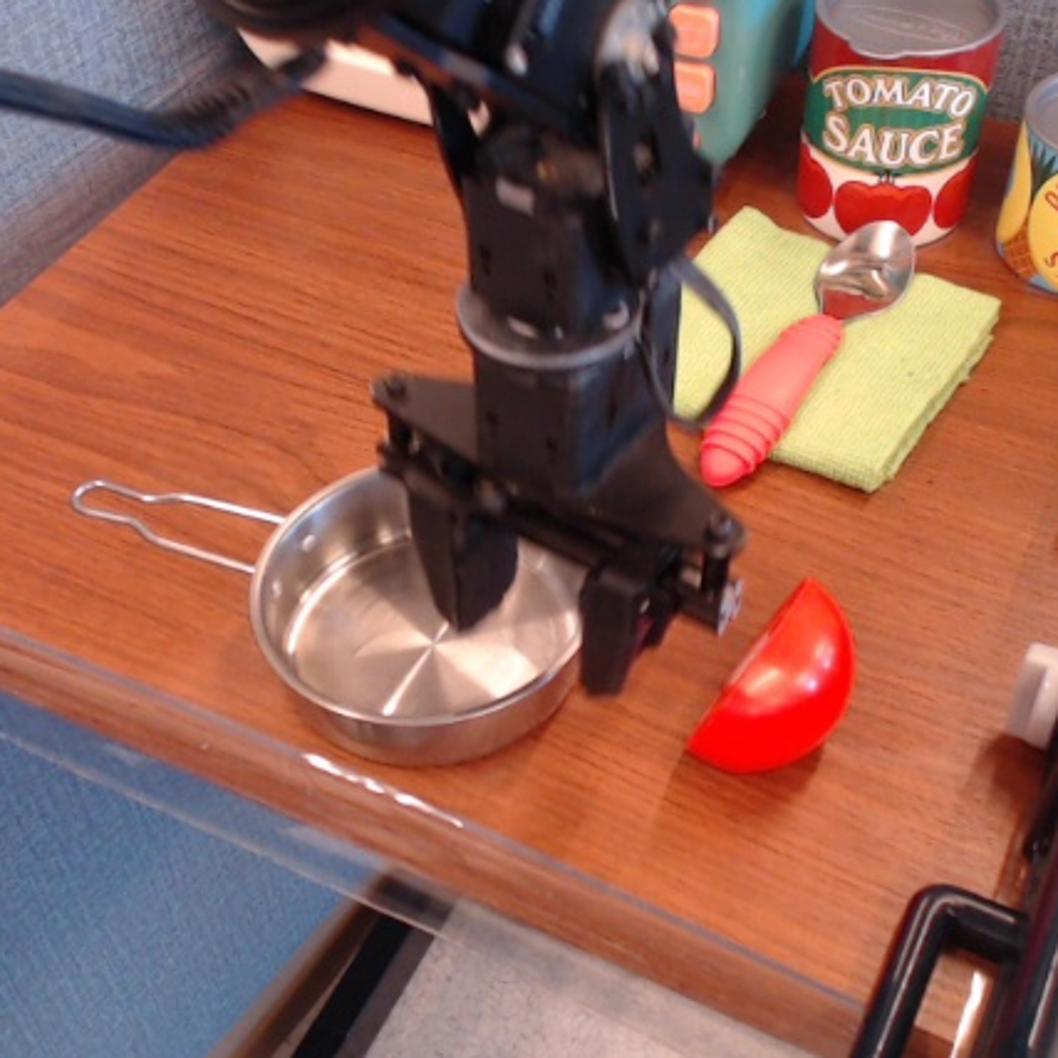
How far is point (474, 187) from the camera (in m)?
0.303
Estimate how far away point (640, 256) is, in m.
0.303
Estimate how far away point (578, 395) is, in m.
0.325
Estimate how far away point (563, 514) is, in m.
0.370
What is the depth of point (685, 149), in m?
0.302
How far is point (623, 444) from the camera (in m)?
0.356
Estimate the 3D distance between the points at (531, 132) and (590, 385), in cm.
5.5
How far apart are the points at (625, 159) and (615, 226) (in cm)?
1.8
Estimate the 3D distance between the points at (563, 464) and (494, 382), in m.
0.024
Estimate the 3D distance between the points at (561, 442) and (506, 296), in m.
0.037
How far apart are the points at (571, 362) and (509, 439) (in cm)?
3.8
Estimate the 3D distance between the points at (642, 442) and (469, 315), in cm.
6.1
